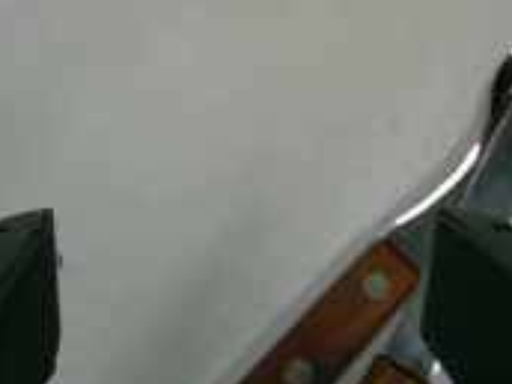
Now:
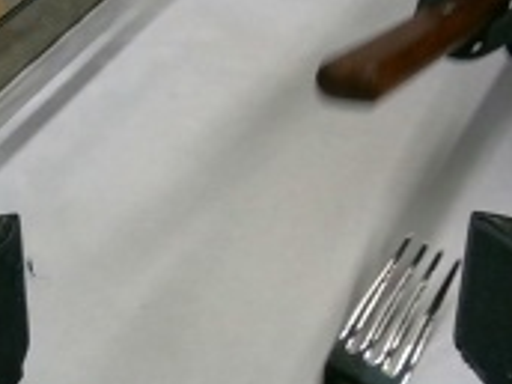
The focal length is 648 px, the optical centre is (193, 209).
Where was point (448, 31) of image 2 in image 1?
moved
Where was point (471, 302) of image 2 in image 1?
on the gripper
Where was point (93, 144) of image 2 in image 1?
out of view
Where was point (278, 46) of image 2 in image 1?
out of view
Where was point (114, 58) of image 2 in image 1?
out of view
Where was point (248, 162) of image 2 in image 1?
out of view
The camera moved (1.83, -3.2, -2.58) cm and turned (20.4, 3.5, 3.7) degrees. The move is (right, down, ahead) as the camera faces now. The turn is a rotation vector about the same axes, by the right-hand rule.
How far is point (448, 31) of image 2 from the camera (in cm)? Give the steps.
Match in image 1: it moved, so can't triangulate
Depth: about 19.3 cm
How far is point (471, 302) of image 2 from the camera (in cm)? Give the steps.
Match in image 1: it moves with the camera, so can't triangulate
Depth: about 9.8 cm
